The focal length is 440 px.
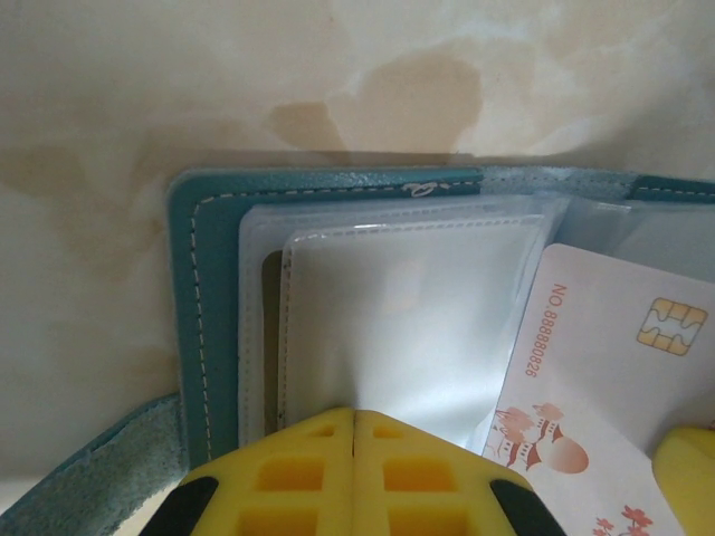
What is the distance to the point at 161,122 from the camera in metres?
0.059

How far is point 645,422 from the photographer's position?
0.088 m

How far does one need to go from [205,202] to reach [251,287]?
0.015 m

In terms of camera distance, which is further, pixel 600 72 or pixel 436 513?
pixel 600 72

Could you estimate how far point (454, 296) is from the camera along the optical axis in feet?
0.288

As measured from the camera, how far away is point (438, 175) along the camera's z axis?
3.18 inches

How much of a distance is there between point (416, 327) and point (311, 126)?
1.70 inches

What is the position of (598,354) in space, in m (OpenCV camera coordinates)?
(0.051, 0.017, 0.089)

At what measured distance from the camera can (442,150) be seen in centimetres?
8.2

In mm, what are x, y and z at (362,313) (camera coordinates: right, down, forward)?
(2, 8, 80)

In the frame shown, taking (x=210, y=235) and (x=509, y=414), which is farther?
(x=509, y=414)

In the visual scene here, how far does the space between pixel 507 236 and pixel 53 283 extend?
0.257 feet

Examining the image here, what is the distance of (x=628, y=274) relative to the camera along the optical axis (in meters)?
0.082

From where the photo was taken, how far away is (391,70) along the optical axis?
0.232ft

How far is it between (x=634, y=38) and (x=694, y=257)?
1.92 inches

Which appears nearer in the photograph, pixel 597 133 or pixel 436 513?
pixel 436 513

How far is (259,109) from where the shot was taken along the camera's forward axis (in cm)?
6.5

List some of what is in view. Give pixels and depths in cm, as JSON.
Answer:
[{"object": "open teal card holder", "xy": [212, 279], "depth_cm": 6.9}]
